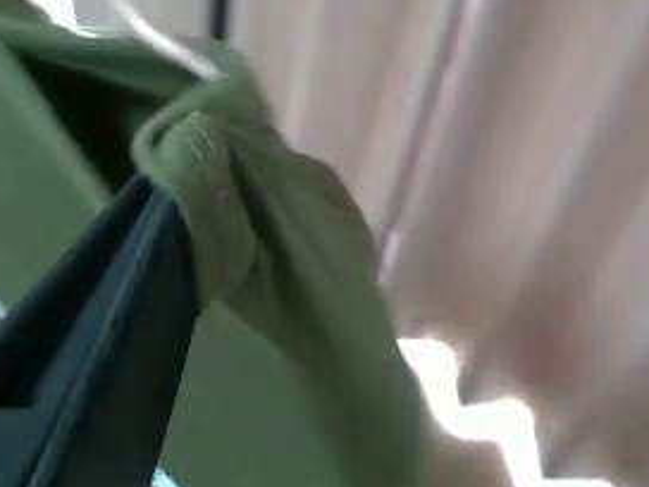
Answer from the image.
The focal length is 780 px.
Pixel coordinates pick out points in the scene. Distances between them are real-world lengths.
Query: Can you estimate how far the spot at pixel (187, 8) is from the spot at pixel (638, 3)?
Result: 0.682m
Query: Can you estimate how far the spot at pixel (495, 153) is from the spot at pixel (564, 366)?
Result: 0.346m
Query: Can you estimate how far the spot at pixel (375, 137) is from the spot at pixel (576, 440)?
Result: 0.547m
Query: does the spot at pixel (375, 137) sit closer to the lens than the spot at pixel (638, 3) does
Reply YES or NO.
Result: NO
Query: Checking: how far is the spot at pixel (495, 153) from my camera right now?
Result: 0.890m
Query: distance camera the spot at pixel (187, 8)
Result: 1.130m
